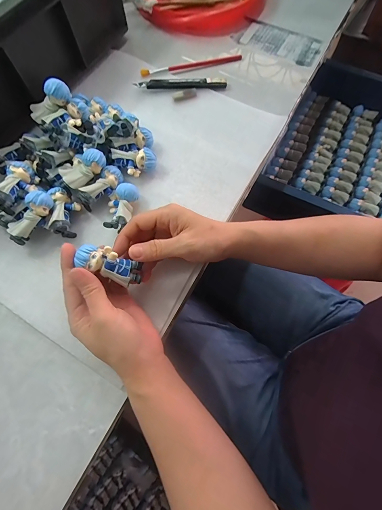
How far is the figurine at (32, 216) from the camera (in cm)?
31.3
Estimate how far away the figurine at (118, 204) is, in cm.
33.2
